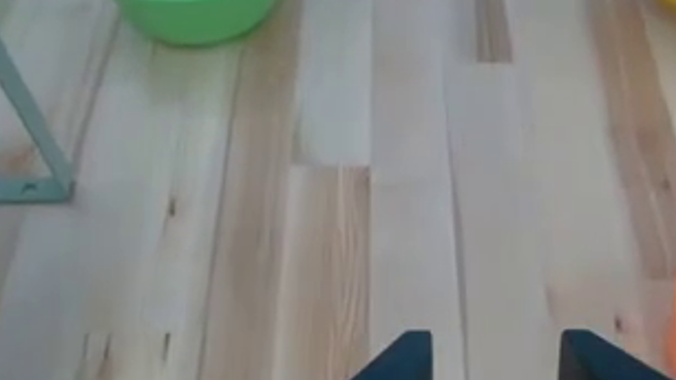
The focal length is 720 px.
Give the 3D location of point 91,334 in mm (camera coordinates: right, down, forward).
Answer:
(-113, 68, 346)

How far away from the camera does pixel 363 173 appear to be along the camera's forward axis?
0.393m

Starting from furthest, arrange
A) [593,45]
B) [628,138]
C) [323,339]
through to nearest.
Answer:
[593,45] > [628,138] > [323,339]

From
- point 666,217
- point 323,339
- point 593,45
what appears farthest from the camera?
point 593,45

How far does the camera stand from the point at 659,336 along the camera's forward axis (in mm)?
326

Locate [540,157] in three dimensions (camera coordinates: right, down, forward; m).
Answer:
(0.114, -0.018, 0.394)

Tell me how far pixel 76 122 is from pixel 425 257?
211 millimetres

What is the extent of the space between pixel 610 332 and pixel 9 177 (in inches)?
12.51

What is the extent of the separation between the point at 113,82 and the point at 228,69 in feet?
0.215

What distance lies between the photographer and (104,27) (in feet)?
1.537

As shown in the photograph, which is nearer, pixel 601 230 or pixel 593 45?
pixel 601 230

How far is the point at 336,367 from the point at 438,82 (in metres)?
0.188

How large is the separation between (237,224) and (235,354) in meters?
0.072

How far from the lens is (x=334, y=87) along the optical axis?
0.431 m

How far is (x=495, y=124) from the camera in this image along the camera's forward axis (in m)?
0.409

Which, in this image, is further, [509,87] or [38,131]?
[509,87]

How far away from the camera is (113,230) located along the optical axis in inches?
14.96

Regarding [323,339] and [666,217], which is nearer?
[323,339]

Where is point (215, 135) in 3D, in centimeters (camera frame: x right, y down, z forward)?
(-6.6, -2.9, 41.4)

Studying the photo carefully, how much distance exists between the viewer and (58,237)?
0.379 m

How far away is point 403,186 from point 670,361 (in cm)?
16.2

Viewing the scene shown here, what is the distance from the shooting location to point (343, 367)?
328mm

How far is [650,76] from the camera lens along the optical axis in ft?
1.399
